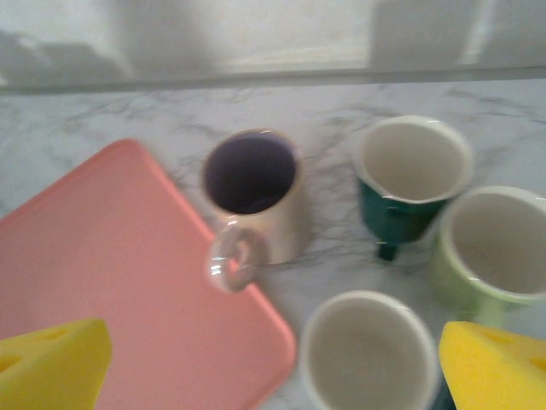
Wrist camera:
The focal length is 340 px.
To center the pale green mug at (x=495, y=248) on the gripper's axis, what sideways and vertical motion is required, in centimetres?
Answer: right 18.3 centimetres, down 7.5 centimetres
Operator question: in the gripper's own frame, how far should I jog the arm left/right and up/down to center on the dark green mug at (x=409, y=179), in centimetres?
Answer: right 11.6 centimetres, down 2.7 centimetres
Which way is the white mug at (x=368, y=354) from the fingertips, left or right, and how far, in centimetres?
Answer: right 8.0 centimetres
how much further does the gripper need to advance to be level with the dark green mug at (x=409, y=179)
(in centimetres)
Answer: 20.6 centimetres
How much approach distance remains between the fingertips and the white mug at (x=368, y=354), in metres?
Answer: 0.140 metres
